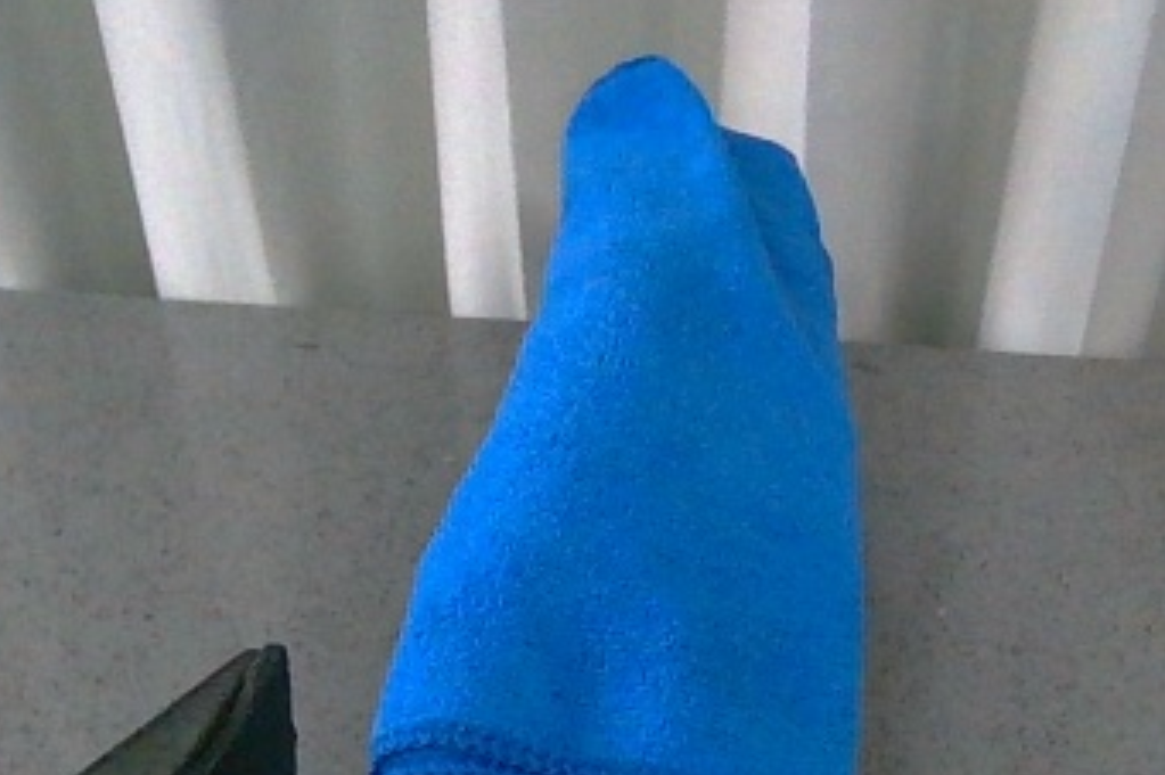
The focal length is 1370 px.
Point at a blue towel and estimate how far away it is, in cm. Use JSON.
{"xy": [620, 705], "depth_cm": 29.3}
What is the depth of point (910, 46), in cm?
64.9
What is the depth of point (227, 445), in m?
0.610
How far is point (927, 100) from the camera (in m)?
0.672
